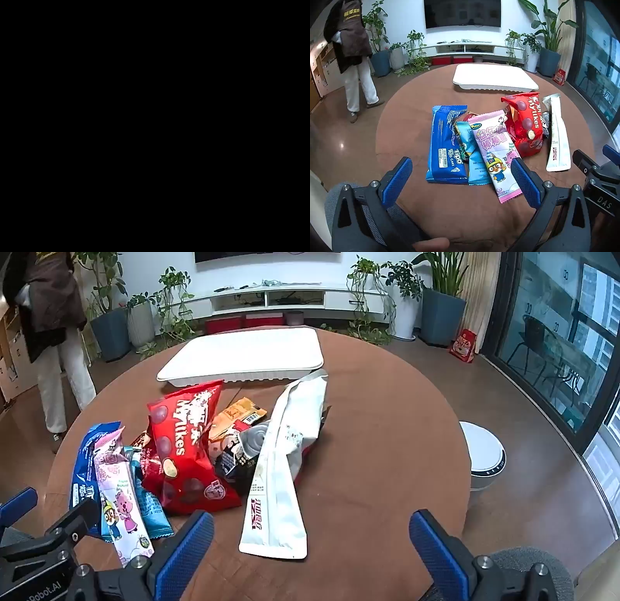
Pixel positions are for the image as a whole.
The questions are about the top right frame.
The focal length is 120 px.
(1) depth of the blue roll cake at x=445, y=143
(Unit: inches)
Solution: 7.5 inches
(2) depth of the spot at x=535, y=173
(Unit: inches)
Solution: 3.0 inches
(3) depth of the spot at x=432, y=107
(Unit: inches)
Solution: 12.8 inches
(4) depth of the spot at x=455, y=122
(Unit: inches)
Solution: 8.5 inches
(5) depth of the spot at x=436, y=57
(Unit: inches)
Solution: 79.5 inches
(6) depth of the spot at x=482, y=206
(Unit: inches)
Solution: 6.1 inches
